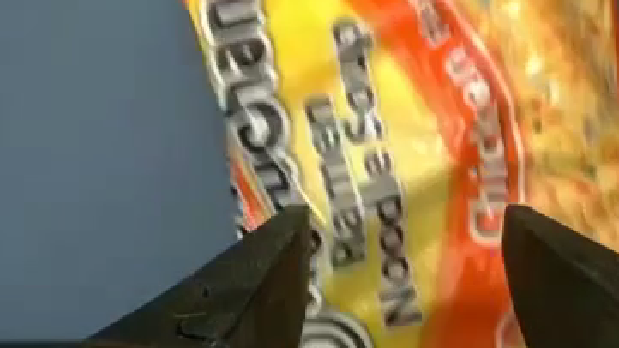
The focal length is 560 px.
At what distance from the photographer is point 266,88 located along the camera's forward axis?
0.121 meters

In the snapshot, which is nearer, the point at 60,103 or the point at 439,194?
the point at 439,194

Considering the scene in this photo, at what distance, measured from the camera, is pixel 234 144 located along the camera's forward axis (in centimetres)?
12.2

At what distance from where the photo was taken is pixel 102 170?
14.9 centimetres

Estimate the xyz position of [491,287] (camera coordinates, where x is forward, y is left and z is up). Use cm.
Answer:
(12.2, -4.1, -2.5)

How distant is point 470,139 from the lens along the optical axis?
0.122m

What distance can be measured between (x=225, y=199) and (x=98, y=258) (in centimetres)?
3.4

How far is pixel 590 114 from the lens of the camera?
0.414 feet

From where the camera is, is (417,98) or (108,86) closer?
(417,98)

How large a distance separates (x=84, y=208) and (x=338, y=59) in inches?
3.02

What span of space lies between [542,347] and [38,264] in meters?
0.120

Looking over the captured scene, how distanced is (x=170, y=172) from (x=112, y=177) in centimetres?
1.5

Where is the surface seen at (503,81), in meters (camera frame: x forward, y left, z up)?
(0.124, -0.045, 0.021)

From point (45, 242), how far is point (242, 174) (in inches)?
2.38

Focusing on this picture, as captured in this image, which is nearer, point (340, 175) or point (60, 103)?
point (340, 175)

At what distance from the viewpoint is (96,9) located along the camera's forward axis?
0.503 ft

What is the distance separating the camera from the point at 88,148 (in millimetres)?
150

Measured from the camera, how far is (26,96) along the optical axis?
151mm

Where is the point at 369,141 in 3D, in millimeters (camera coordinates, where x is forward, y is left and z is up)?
(120, -13, 7)

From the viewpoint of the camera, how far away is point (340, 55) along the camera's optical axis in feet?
0.398

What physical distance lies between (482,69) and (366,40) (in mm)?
28
